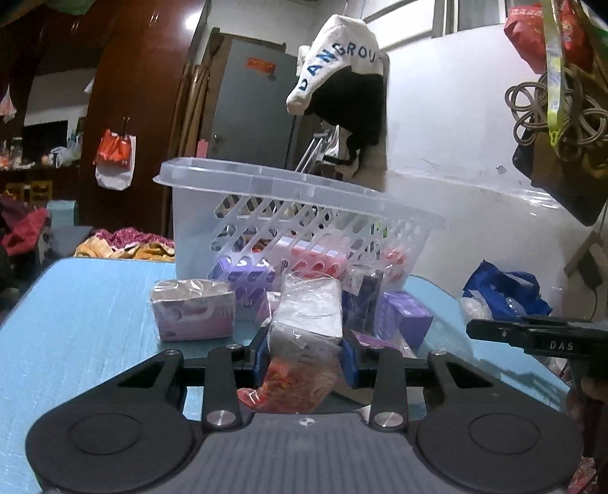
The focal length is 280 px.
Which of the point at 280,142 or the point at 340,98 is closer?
the point at 340,98

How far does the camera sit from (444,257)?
916 millimetres

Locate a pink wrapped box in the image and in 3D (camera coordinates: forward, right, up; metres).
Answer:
(191,313), at (0.197, -0.083, -0.032)

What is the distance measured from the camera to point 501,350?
28.8cm

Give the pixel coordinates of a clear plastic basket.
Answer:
(265,182)

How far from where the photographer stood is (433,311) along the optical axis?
1.198ft

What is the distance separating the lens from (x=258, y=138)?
245.7 centimetres

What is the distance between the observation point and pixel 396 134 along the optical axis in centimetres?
115.5

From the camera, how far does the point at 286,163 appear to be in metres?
2.682

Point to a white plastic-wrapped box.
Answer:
(310, 311)

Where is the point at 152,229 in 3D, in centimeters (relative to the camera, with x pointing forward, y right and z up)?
(209.6, -125.0, 33.0)

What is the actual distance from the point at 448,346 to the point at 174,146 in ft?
8.130

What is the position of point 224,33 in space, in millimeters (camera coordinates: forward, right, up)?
(2032, -803, 2387)

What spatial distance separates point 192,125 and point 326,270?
2.577 m

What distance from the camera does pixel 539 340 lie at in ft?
0.502

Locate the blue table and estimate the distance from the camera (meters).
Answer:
(83, 304), 0.205 meters

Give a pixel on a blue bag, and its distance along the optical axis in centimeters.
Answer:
[505, 292], 64.3 centimeters

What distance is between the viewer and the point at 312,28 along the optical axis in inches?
86.21

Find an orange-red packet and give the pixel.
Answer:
(292, 380)

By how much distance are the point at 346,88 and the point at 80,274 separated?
1275mm

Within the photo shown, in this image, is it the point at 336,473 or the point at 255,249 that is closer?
the point at 336,473

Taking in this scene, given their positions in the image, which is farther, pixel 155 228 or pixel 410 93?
pixel 155 228

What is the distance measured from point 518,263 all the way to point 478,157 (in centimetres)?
38.0
